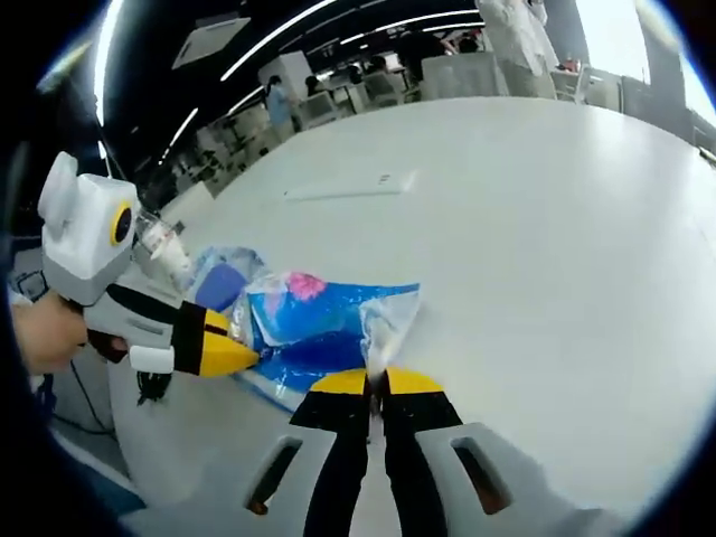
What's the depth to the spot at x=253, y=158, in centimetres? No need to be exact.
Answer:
418 centimetres
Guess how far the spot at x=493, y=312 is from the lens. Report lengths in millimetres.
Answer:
138 millimetres
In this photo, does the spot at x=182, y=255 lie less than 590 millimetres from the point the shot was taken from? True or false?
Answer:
true
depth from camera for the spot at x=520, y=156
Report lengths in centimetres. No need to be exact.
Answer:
26 centimetres
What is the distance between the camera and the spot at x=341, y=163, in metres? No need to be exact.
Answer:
0.41 metres
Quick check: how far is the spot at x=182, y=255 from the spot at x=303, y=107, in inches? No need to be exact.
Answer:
114 inches
